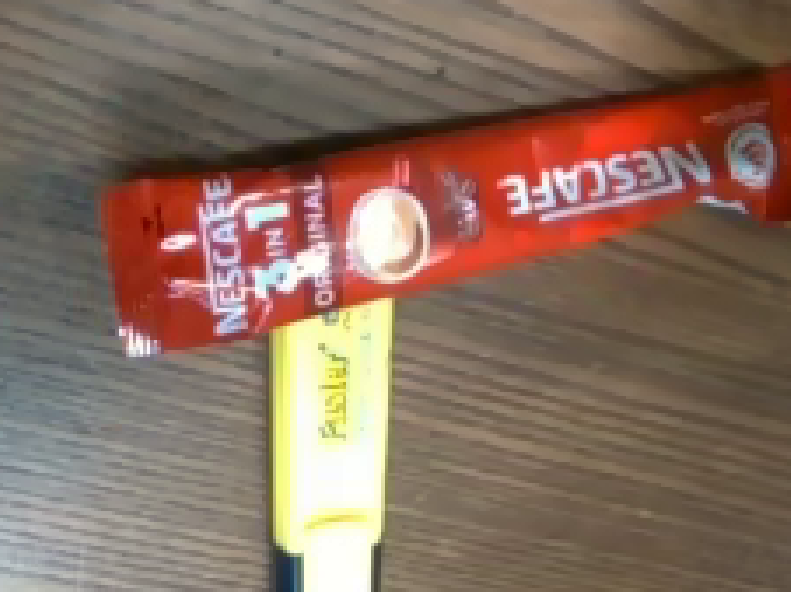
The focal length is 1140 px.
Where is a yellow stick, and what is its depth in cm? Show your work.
Location: (327, 495)
Endpoints: (271, 490), (386, 490)
Apparent size = 386 - 271 = 115 px
Real size ≈ 2.5 cm
Depth = focal length * real size / apparent size = 1140 * 2.5 / 115 = 24.8 cm
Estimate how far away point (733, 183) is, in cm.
23.8
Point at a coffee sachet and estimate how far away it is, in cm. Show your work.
Location: (460, 222)
Endpoints: (450, 127), (475, 276)
Apparent size = sqrt((475 - 450)^2 + (276 - 127)^2) = 151 px
Real size ≈ 2.9 cm
Depth = focal length * real size / apparent size = 1140 * 2.9 / 151 = 21.9 cm
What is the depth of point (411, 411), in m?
0.258
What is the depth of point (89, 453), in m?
0.246
